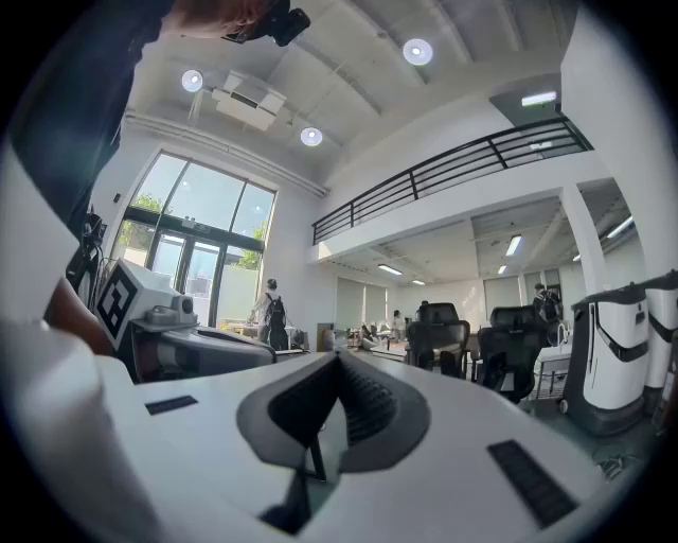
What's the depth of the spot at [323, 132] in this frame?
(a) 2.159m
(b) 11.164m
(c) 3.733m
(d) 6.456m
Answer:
(c) 3.733m
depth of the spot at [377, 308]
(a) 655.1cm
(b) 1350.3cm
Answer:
(a) 655.1cm
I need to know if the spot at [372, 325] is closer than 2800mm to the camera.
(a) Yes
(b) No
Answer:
(b) No
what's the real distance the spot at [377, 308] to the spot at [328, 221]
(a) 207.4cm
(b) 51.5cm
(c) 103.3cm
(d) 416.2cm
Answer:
(d) 416.2cm
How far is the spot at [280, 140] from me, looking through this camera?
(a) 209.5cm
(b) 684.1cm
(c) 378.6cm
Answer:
(c) 378.6cm
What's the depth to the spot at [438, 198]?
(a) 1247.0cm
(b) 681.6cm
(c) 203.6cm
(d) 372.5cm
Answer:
(c) 203.6cm
